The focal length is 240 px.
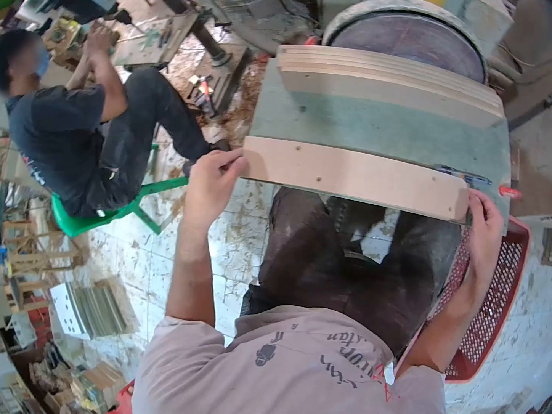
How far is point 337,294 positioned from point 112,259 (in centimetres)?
135.6

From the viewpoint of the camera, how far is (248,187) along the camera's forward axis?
1.014 metres

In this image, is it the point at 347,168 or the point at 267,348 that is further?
the point at 347,168

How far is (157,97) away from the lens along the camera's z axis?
58.5 centimetres

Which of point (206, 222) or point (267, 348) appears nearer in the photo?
point (267, 348)

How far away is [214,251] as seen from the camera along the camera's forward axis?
1.025 metres

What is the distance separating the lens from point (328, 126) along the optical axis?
35.1 centimetres

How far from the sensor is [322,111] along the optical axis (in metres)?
0.352

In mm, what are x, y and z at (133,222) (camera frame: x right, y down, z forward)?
(-798, 87, 1142)

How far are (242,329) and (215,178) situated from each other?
12.12 inches

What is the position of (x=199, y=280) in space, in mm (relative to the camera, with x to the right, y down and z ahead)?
(-111, 109, 321)

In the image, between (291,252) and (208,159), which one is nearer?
(208,159)

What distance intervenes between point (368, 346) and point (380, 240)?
641mm

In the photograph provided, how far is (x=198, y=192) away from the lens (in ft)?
0.962

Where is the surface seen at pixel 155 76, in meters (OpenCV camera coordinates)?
(-0.352, -0.396, 0.556)

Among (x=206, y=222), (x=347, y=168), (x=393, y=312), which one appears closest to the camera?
(x=206, y=222)

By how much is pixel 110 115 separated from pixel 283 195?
1.732 ft

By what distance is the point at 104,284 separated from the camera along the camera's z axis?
3.822 ft

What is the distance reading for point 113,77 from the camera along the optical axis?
0.489 metres

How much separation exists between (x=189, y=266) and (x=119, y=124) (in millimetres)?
527

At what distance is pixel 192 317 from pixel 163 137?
109.2 centimetres

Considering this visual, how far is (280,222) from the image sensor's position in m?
0.549

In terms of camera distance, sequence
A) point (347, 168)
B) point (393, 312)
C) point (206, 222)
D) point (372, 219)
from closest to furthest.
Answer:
point (206, 222), point (347, 168), point (393, 312), point (372, 219)
